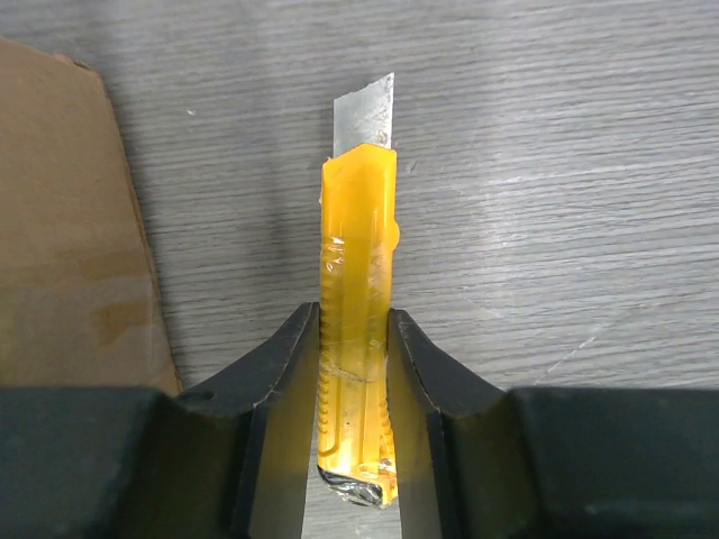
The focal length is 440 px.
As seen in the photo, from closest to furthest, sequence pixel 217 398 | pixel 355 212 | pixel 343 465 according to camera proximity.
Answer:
pixel 217 398
pixel 355 212
pixel 343 465

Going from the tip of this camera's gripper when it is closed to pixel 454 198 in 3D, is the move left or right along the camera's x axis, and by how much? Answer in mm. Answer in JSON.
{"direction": "right", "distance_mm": 36}

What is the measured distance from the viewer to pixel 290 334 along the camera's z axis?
11.7 cm

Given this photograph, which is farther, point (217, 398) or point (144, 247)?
point (144, 247)

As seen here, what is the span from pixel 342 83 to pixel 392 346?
8.9cm

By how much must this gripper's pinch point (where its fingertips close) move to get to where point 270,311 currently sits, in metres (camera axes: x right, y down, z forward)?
(-0.031, -0.002, 0.015)

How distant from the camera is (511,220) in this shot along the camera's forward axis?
0.157 metres

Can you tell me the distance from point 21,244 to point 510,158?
14.5 centimetres

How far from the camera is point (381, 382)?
146 millimetres

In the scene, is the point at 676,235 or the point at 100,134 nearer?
the point at 100,134

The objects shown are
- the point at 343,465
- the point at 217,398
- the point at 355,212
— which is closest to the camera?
the point at 217,398

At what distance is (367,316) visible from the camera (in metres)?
0.139

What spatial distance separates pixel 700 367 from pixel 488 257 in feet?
0.317

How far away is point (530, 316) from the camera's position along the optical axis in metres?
0.165

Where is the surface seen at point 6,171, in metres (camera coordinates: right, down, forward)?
(-0.082, -0.023, 0.101)

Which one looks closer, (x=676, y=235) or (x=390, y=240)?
(x=390, y=240)

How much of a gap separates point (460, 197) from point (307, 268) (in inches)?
2.38

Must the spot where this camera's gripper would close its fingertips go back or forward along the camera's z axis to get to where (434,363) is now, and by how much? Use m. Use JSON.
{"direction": "back", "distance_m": 0.054}

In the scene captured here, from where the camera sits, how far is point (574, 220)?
0.516 feet

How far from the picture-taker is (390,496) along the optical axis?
16.1 cm

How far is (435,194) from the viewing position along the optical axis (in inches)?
6.11

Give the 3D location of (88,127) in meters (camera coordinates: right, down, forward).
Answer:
(-0.083, -0.043, 0.132)

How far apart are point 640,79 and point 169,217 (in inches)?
6.69

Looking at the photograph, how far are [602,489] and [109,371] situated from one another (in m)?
0.132

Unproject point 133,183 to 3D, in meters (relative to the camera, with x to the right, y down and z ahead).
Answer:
(-0.079, -0.030, 0.152)

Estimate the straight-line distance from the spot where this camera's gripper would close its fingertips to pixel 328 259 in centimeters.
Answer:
2.5

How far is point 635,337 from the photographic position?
167 millimetres
